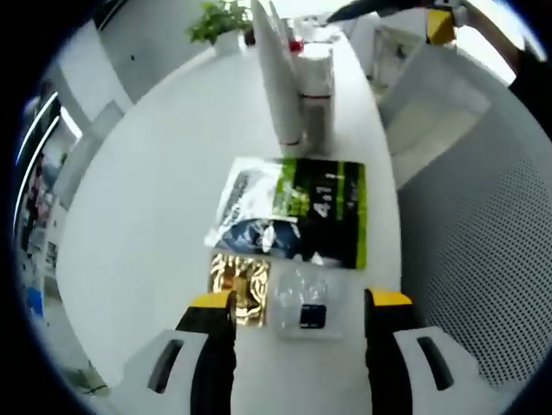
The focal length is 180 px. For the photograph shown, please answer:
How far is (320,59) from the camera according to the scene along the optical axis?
4.37 inches

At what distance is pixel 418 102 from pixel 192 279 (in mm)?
389

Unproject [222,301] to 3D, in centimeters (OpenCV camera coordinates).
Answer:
(-3.0, 5.0, 8.7)

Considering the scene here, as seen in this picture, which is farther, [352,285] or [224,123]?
[224,123]

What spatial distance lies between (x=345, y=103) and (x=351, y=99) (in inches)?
0.86

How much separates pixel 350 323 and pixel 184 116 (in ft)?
1.571

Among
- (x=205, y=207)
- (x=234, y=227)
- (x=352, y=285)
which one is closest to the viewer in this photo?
(x=352, y=285)

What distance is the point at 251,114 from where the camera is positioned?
286mm

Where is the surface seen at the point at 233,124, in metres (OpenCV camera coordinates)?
(-0.074, -0.139, 0.282)

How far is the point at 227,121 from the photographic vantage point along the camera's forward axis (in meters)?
0.293

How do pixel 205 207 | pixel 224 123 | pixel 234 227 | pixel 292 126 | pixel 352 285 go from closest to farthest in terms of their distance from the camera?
pixel 352 285, pixel 292 126, pixel 234 227, pixel 205 207, pixel 224 123

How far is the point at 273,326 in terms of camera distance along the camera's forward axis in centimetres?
13.6

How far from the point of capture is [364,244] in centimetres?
15.2

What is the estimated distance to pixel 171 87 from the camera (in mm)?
594

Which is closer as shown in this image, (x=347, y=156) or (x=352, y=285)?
(x=352, y=285)

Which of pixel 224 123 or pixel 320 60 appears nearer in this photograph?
pixel 320 60

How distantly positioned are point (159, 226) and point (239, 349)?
7.27 inches

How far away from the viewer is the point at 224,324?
0.228ft

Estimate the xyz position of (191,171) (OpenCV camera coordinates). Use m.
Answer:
(-0.126, -0.053, 0.249)

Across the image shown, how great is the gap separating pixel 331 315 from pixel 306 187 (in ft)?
0.419

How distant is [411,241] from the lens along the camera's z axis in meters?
0.150

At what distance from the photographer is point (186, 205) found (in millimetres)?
220

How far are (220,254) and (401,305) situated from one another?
0.535ft
